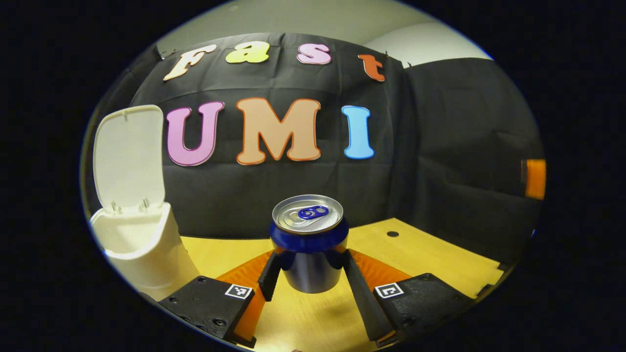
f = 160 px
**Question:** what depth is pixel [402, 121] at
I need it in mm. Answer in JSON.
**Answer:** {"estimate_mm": 659}

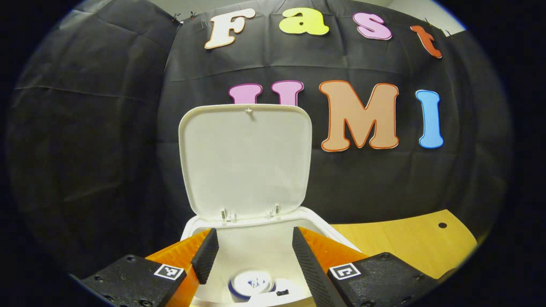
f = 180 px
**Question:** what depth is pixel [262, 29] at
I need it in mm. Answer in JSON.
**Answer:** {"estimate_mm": 560}

